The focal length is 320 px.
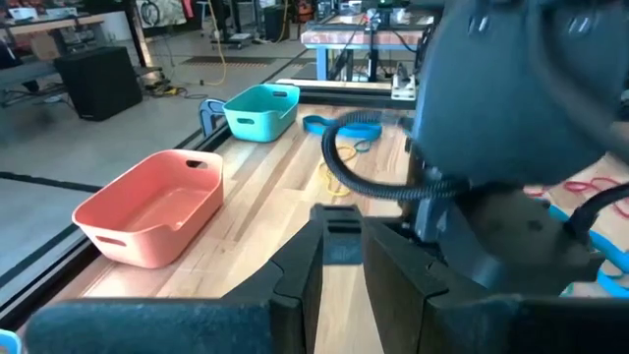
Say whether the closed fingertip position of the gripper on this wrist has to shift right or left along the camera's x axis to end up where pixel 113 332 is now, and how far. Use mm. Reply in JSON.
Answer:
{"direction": "left", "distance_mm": 33}

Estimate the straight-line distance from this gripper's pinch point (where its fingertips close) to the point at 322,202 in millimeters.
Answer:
301

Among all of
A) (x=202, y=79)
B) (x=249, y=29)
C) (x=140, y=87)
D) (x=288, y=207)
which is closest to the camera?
(x=288, y=207)

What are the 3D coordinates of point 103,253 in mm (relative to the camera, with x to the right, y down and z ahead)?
(-216, 75, 321)

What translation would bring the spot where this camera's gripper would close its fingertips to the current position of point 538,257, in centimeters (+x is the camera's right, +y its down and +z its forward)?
(8.1, 1.3, 2.1)

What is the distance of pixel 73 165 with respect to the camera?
229.4 centimetres

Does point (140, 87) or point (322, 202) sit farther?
point (140, 87)

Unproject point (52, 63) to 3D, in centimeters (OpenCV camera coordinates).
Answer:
(-231.9, -102.0, 276.6)

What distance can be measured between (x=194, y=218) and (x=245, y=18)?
602.8cm

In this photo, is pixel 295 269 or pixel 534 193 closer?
pixel 295 269

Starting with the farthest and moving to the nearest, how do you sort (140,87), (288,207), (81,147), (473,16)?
(140,87) > (81,147) > (288,207) > (473,16)

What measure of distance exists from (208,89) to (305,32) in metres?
2.278

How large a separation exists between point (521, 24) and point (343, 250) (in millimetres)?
133

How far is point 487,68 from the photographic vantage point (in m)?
0.105

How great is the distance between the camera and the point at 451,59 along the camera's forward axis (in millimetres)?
107

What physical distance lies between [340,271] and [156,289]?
178mm

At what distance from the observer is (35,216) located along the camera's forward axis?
180.5 centimetres

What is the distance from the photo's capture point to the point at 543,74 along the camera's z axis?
101 millimetres

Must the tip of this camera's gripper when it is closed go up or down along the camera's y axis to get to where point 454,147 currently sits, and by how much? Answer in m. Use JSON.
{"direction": "up", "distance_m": 0.031}

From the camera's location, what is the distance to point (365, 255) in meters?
0.099

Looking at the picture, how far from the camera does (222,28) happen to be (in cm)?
523.9

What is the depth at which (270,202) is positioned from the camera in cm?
41.6

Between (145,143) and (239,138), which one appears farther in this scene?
(145,143)

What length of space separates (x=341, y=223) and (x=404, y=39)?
59.28 inches

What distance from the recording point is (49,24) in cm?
269.7

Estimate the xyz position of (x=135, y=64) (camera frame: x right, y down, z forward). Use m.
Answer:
(-2.286, -1.451, 3.976)

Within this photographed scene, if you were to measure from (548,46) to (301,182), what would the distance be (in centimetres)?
36.9
